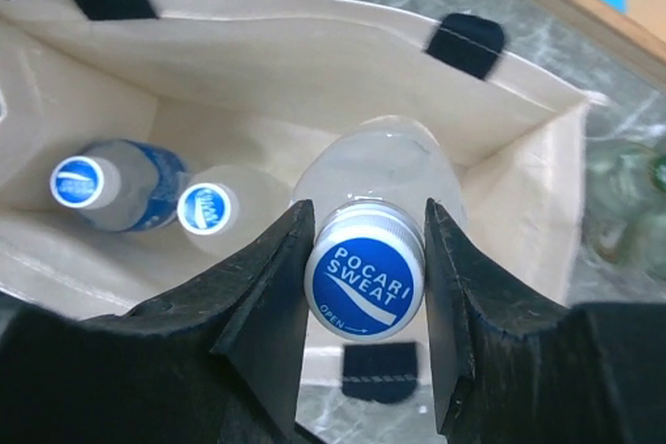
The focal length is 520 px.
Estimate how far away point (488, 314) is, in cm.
7.0
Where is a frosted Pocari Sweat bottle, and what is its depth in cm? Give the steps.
Pixel: (124, 185)
Edge pixels: (105, 229), (128, 140)
Span in the image = sqrt((128 - 105)^2 + (229 - 140)^2) = 92 px
Physical span ≈ 5.9 cm
Distance = focal length * physical span / span in the image = 520 * 5.9 / 92 = 33.3 cm
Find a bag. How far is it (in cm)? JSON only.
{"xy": [244, 75], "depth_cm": 37.9}
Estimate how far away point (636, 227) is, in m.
0.414
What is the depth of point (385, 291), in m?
0.122
